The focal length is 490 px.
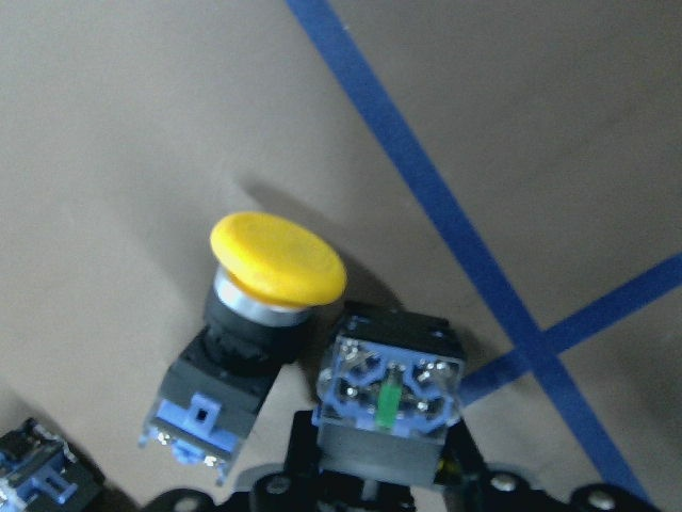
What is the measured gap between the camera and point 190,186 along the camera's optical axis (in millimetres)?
162

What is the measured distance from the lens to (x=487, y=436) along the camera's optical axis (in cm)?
17.4

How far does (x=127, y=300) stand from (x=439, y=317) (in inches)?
4.29

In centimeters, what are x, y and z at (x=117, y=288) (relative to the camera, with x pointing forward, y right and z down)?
(17.3, -8.0, 1.2)

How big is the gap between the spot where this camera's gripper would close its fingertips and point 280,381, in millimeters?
41

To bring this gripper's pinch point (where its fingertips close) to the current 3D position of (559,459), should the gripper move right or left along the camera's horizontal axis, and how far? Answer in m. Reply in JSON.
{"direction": "right", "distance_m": 0.064}

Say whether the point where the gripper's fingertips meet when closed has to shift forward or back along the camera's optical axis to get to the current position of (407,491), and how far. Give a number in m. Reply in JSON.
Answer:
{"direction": "back", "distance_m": 0.019}

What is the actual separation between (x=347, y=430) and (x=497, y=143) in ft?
0.308

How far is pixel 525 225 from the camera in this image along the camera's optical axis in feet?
0.505

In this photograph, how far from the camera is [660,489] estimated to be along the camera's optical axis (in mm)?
172

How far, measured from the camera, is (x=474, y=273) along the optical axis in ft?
0.523

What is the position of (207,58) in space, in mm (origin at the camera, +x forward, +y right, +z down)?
(151, -42, -60)

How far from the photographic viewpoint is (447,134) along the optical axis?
150 millimetres

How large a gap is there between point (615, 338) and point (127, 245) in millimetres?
166

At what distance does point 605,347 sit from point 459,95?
0.309ft

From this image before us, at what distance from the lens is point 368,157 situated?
154 millimetres

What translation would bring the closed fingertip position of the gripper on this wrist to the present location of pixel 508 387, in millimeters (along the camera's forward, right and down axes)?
(8, 44, -13)

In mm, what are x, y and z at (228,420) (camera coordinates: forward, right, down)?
(141, -34, 47)

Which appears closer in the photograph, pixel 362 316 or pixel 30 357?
pixel 362 316

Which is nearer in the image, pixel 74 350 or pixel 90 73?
pixel 90 73

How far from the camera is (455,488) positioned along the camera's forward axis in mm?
130

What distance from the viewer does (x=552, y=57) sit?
0.464ft

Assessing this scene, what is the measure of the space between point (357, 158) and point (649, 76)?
87 millimetres

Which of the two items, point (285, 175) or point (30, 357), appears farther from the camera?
point (30, 357)

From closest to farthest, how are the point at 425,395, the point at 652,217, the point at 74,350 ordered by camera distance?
the point at 425,395, the point at 652,217, the point at 74,350

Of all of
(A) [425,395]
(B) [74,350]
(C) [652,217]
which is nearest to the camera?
(A) [425,395]
